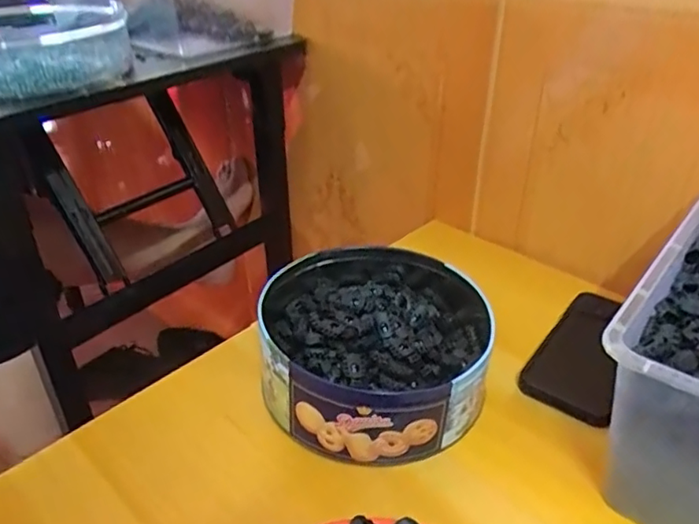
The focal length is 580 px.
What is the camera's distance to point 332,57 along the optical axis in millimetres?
715

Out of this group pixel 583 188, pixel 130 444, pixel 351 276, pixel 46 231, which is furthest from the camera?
pixel 46 231

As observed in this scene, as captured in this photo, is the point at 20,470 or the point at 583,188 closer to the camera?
the point at 20,470

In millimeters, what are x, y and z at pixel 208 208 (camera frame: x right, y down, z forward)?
(-211, -81, 877)

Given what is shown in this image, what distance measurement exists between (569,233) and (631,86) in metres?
0.165

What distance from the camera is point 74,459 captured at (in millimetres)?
435

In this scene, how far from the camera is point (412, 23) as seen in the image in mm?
642

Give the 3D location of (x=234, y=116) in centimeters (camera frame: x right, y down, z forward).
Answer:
(-19.2, -24.2, 97.2)

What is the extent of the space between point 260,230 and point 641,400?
59.1 centimetres

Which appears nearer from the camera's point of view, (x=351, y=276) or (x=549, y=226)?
(x=351, y=276)

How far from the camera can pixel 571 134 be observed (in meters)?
0.590

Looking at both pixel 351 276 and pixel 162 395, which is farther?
pixel 351 276

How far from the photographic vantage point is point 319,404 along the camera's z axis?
412 millimetres

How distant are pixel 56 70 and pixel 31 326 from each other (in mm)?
293

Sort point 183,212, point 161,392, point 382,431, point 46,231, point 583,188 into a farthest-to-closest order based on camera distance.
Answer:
point 183,212
point 46,231
point 583,188
point 161,392
point 382,431

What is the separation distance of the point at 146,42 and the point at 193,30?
5.7 centimetres

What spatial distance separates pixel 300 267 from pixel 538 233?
11.62 inches

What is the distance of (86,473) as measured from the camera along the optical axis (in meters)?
0.428

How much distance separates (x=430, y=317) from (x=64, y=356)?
933 mm

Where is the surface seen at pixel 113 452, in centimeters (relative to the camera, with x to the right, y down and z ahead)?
(-17.9, 14.4, 44.3)

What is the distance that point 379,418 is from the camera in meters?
0.402

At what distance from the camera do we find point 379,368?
1.437 ft

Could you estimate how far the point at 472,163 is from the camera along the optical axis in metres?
0.702
